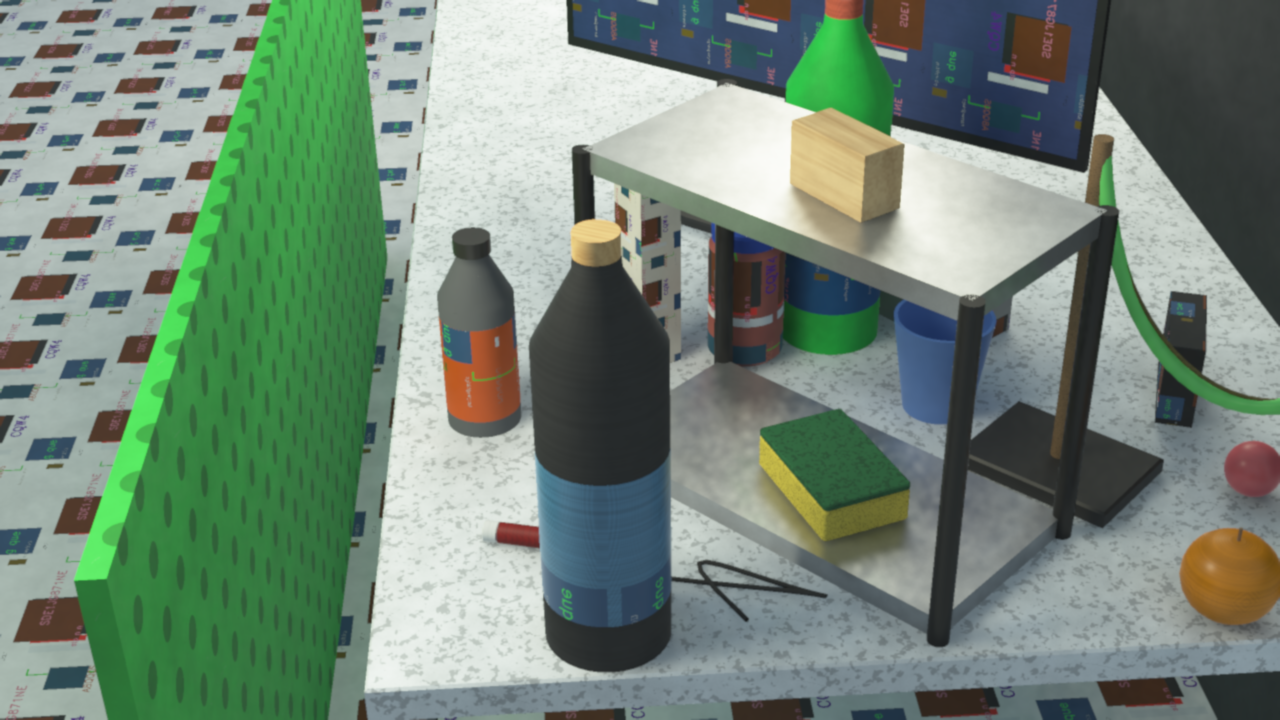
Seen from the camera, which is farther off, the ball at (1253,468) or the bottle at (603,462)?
That would be the ball.
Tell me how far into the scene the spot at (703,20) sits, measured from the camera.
Estimated at 1.7 metres.
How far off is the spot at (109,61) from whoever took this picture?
It's roughly 3.7 metres from the lens.
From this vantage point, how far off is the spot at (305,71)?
2.0 metres, roughly.
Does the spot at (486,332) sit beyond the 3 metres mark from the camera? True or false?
false
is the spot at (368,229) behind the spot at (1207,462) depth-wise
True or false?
true
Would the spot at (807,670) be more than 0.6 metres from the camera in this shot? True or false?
true
